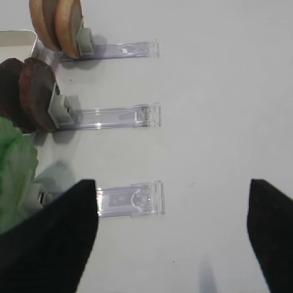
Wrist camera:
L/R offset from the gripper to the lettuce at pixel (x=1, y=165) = Left: 0.131 m.
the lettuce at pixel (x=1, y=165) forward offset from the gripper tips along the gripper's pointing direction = 0.103 m.
